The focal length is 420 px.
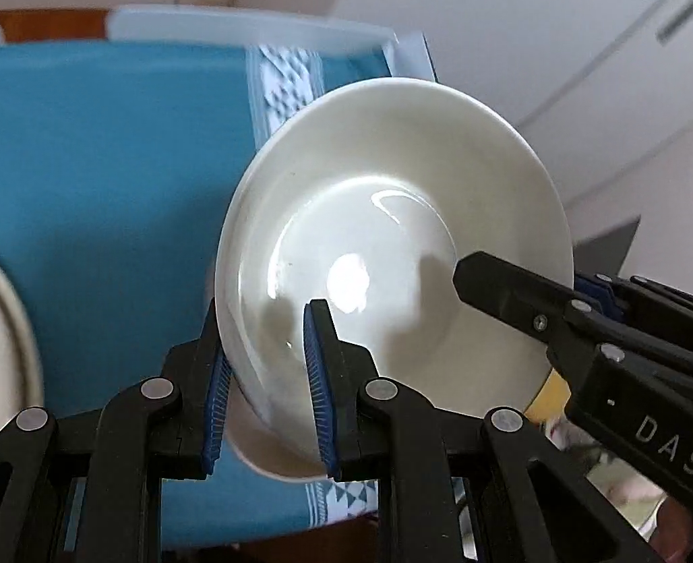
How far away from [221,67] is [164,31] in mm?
58

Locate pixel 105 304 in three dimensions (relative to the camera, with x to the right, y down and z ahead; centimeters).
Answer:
(-14.8, 1.9, 22.8)

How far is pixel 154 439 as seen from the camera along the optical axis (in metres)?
0.068

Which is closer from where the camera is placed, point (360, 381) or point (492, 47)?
point (360, 381)

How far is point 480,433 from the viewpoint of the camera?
7.8 cm

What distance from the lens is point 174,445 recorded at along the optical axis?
0.068 meters

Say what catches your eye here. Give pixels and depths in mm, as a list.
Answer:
- teal patterned cloth (54,170): 226 mm
- white bowl (398,224): 155 mm

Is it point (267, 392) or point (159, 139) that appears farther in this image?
point (159, 139)

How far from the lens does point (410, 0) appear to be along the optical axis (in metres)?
0.390

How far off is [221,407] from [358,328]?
74 mm

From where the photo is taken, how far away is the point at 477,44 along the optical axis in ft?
1.534

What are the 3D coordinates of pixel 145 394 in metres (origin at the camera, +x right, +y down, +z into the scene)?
(-0.038, 0.024, 0.073)

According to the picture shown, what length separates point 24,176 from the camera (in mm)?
214

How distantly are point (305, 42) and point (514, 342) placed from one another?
304 millimetres

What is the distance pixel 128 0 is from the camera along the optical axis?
969 millimetres

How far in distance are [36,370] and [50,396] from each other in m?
0.027

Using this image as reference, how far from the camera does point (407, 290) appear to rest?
159mm

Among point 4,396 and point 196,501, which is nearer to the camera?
point 4,396
